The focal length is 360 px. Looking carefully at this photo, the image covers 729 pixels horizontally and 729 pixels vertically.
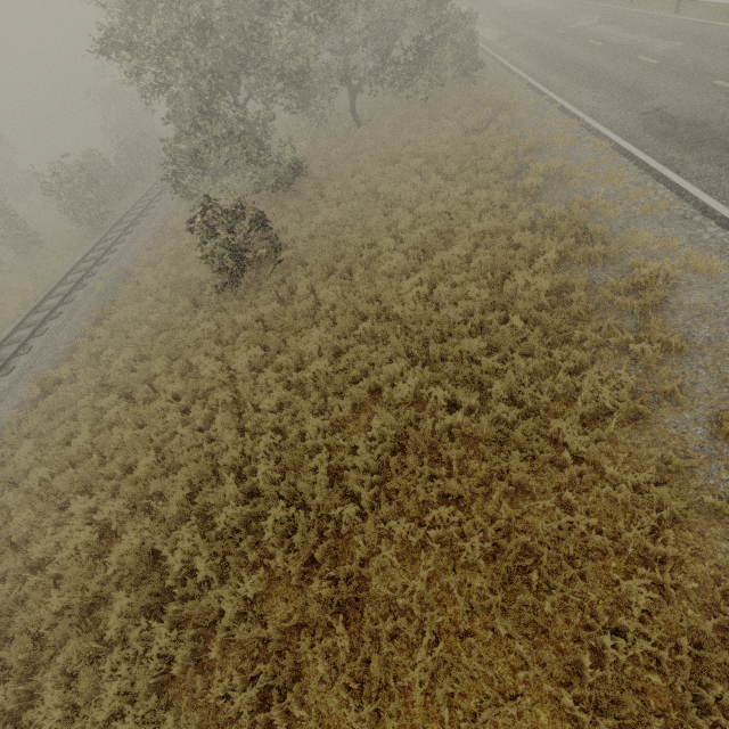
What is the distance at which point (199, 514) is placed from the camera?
7.44 m

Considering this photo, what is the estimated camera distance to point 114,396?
10.2 metres

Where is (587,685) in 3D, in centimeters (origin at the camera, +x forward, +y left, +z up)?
(407, -249, -358)

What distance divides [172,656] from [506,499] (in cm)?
591

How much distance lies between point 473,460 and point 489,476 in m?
0.36

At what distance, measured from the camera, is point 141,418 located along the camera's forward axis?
957 centimetres

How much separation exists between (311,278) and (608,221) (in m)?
8.31

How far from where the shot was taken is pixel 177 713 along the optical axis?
5.24 m

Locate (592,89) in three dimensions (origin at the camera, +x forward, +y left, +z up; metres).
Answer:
(14.69, -9.20, 11.08)

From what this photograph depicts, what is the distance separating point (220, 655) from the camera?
5.56 metres

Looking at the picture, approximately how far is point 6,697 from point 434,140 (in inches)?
803

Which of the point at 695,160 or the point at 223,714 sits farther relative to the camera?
the point at 695,160

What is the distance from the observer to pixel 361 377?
8539 millimetres

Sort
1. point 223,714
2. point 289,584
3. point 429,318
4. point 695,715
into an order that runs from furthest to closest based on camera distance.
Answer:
point 429,318 > point 289,584 > point 223,714 > point 695,715

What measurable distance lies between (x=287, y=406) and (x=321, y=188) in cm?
1190

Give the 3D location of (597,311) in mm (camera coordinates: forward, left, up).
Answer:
(7199, -4601, 1046)

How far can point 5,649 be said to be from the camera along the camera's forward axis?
242 inches

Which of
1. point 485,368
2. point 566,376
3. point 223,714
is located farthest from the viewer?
point 485,368

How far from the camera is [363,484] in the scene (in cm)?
672

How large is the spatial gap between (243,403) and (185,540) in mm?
3055

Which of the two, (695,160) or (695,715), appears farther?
(695,160)

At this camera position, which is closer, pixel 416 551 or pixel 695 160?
pixel 416 551

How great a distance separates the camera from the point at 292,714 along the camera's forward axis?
16.1ft
